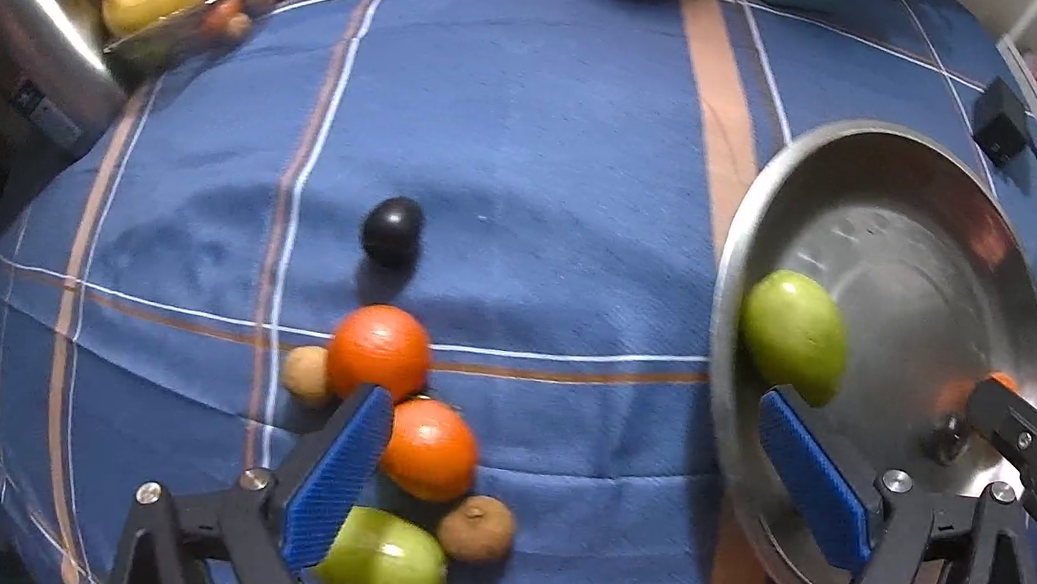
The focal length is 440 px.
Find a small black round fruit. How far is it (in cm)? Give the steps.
Pixel: (390, 232)
Edges: (385, 265), (398, 196)
Size in the image = √((398 − 385)² + (265 − 196)²) = 70 px
Real size ≈ 2.6 cm
Distance = focal length × real size ÷ size in the image = 440 × 2.6 ÷ 70 = 16.3 cm
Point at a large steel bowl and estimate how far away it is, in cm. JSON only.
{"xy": [868, 209], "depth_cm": 18.6}
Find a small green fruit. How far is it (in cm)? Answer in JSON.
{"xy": [383, 562], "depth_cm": 10.4}
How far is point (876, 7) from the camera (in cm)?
25.7
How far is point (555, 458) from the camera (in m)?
0.146
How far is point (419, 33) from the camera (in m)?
0.213
